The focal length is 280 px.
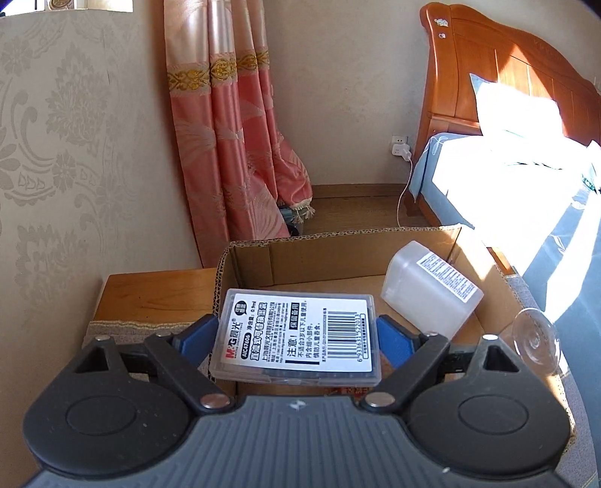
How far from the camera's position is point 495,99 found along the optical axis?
0.845 metres

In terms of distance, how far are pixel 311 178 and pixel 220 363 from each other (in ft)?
4.216

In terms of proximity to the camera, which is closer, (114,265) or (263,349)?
(263,349)

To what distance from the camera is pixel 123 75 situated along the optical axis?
334mm

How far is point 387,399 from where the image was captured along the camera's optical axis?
0.058 metres

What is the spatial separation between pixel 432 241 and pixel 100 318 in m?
0.384

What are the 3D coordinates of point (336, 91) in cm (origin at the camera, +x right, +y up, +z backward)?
(17.2, 69.5, -105.7)

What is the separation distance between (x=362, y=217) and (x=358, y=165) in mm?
263

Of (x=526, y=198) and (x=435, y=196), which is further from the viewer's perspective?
(x=435, y=196)

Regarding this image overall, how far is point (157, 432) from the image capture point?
0.046 metres

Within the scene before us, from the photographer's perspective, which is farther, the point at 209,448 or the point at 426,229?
the point at 426,229

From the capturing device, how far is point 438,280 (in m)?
0.205

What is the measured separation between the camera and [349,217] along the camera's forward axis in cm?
128.4

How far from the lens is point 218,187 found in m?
0.695

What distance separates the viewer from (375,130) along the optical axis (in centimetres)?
119.9

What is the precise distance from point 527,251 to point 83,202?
0.944m

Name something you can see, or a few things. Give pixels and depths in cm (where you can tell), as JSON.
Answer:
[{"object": "flat clear case", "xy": [297, 336]}, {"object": "box", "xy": [252, 263], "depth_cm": 26.0}, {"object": "glass", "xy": [535, 340]}, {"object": "white jug", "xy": [432, 289], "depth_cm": 20.5}]

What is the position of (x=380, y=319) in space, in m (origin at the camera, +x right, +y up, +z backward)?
(0.041, -0.033, -0.132)
